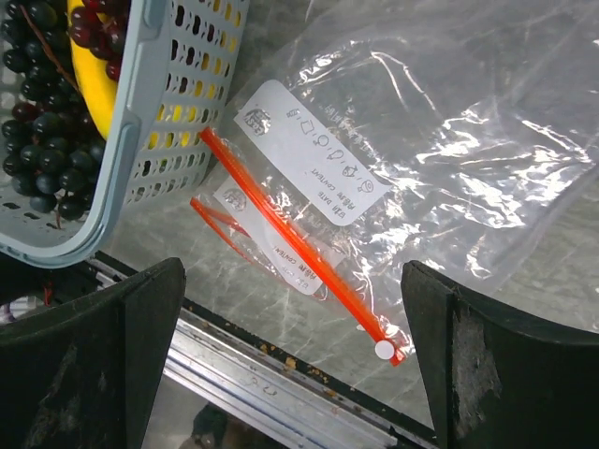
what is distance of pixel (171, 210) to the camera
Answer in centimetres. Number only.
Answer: 42.3
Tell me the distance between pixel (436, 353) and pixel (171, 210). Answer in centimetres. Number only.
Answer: 37.3
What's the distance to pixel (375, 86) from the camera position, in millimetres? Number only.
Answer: 314
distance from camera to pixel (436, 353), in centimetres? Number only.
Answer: 11.0
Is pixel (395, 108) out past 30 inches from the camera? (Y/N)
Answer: N
